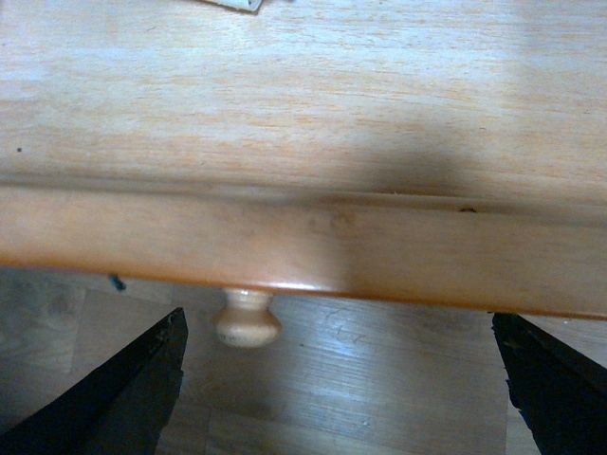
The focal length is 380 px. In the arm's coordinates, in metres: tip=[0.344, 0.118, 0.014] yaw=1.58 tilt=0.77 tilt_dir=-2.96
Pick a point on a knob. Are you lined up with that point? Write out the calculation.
Knob: pixel (248, 317)
Where the gripper would land if it went straight down: (333, 316)
Error right in the picture ~ -0.026 m
Error up in the picture ~ 0.000 m
Picture right, in the arm's axes = (cos(yaw), sin(yaw)) = (cos(1.58), sin(1.58)) = (-0.009, 1.000)
Picture up, in the arm's axes = (-sin(yaw), cos(yaw)) = (-1.000, -0.009)
Move = error right * picture right + error up * picture up = -0.026 * (-0.009, 1.000) + 0.000 * (-1.000, -0.009) = (0.000, -0.026) m
Target = tip + move = (0.344, 0.118) + (0.000, -0.026) = (0.344, 0.092) m
Distance to move = sqrt(0.000**2 + (-0.026)**2) = 0.026 m
Lined up (within 0.02 m)? 0.026 >= 0.02, so no
